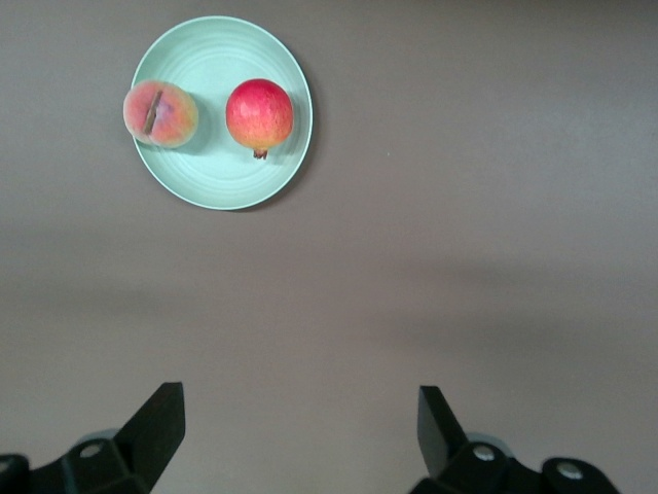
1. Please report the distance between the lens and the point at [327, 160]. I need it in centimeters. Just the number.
52
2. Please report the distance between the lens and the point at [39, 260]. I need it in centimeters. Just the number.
55
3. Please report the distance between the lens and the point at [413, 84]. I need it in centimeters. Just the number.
50
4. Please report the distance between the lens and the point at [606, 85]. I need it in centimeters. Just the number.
49
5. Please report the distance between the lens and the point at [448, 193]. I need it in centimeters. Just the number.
52
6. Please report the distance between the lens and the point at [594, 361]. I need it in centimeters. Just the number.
55
